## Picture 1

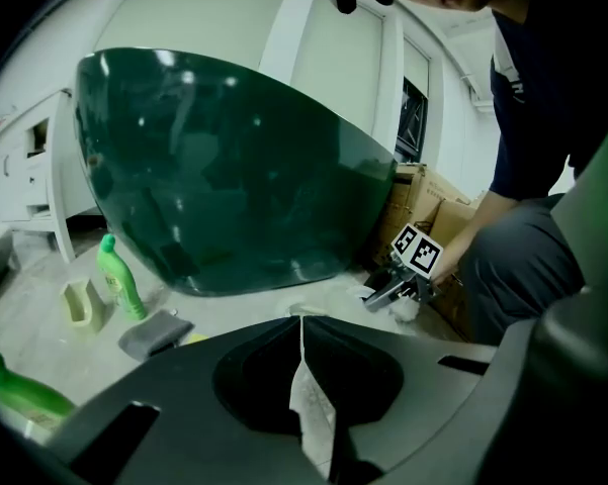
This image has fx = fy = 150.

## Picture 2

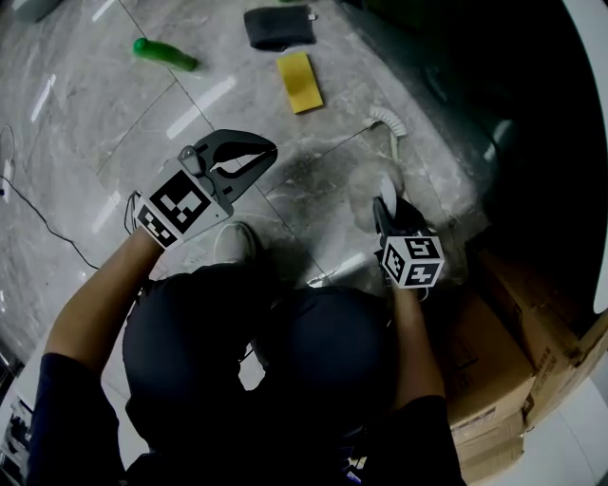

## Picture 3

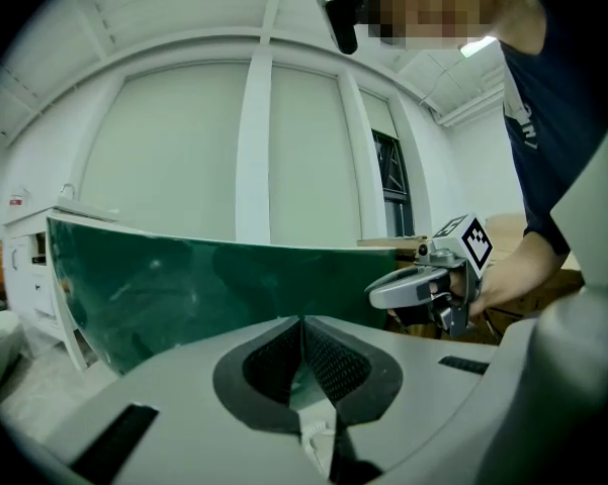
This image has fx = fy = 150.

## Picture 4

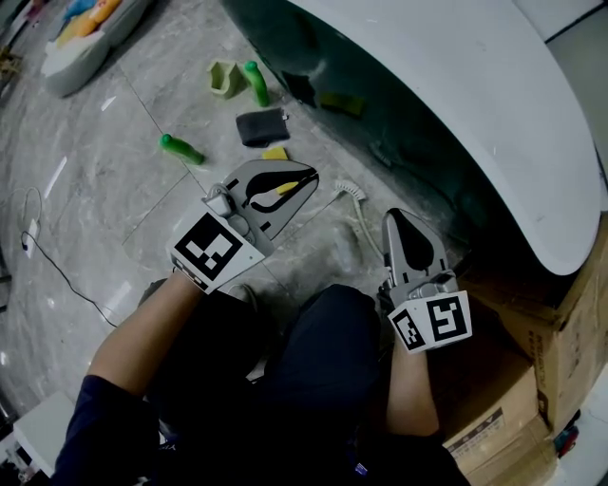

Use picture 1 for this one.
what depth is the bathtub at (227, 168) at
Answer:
~241 mm
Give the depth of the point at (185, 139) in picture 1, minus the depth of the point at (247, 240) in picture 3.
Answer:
-654 mm
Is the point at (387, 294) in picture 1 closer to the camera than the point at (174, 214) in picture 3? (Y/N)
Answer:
Y
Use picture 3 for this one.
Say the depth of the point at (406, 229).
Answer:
~1578 mm
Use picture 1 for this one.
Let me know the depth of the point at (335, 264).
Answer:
~580 mm
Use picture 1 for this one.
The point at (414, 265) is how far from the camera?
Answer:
~245 mm
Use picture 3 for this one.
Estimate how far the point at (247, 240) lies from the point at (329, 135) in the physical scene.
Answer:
~1147 mm
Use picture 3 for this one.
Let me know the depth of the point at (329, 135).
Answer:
~1194 mm
